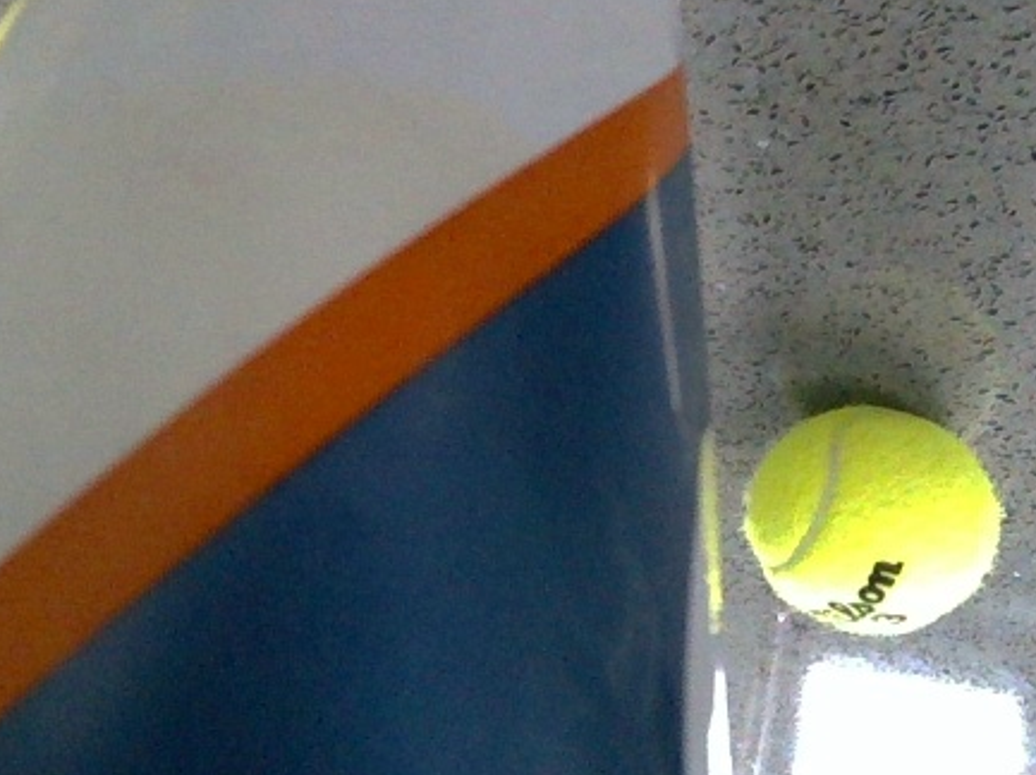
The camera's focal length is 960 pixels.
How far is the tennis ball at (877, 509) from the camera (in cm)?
27.2
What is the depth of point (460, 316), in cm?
8.3
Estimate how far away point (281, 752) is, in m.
0.065
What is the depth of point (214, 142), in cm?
9.2
